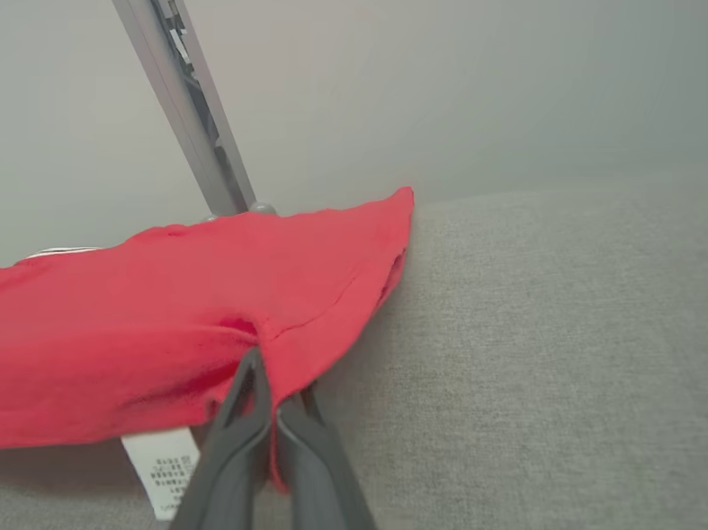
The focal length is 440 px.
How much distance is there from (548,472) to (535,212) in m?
0.178

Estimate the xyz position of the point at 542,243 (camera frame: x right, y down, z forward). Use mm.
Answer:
(99, -10, 262)

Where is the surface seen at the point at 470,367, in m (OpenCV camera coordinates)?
(0.048, 0.044, 0.194)

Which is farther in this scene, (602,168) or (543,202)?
(602,168)

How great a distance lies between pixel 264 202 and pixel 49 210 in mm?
361

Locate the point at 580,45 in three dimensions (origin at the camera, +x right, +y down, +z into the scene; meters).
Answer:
(0.220, -0.216, 0.509)

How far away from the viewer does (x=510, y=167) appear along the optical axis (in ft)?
1.943

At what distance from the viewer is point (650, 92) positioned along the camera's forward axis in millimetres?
532

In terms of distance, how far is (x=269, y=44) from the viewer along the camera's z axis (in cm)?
52.2

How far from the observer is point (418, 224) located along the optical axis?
0.307 m

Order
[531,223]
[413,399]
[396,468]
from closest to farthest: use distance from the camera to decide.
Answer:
[396,468]
[413,399]
[531,223]

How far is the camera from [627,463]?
0.504ft

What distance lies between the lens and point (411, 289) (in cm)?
24.6

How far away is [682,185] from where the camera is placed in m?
0.290

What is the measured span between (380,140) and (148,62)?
0.295 meters

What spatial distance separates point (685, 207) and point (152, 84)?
0.539 meters

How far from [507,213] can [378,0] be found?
0.315m

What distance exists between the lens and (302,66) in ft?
1.754

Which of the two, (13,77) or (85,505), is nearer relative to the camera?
(85,505)

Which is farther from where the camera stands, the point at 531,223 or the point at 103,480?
the point at 531,223

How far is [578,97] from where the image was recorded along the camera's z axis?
1.770ft

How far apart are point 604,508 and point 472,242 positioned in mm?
160

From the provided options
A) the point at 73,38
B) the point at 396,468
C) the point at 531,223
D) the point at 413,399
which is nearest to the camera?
the point at 396,468
